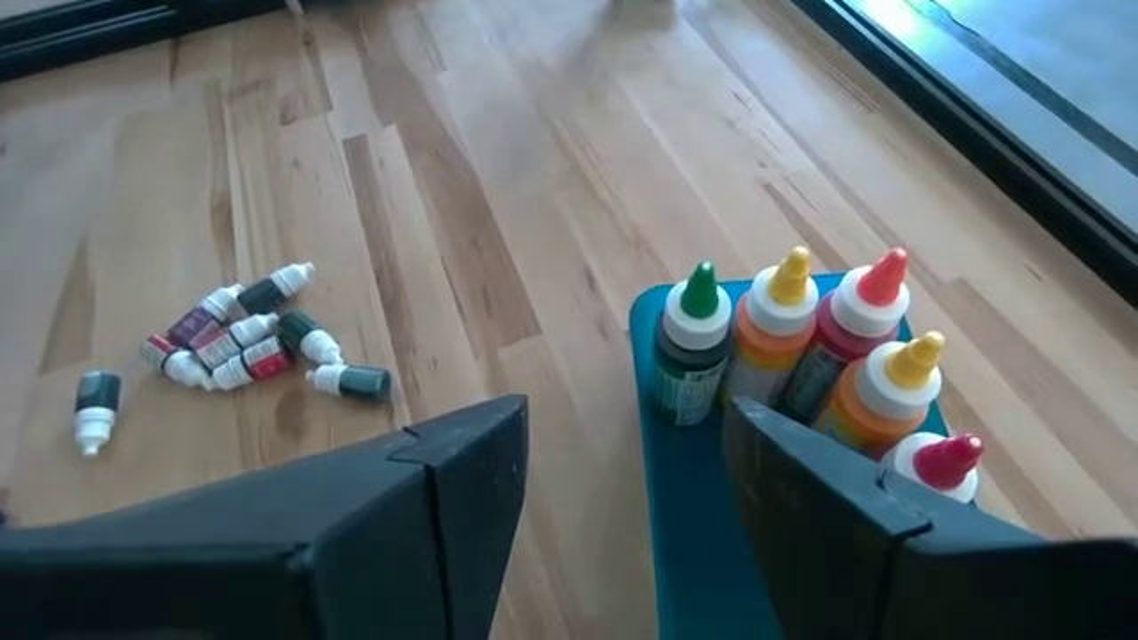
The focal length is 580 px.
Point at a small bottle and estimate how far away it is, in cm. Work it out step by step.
Position in the image: (694, 340)
Edges: (655, 341), (729, 344)
Apparent size = √((729 - 655)² + (344 - 341)²) = 74 px
Real size ≈ 3.2 cm
Depth = focal length × real size / apparent size = 580 × 3.2 / 74 = 25.1 cm
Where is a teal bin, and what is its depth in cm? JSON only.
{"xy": [713, 603], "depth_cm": 27.2}
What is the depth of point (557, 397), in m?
0.333
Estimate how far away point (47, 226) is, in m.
0.426
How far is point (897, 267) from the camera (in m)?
0.224
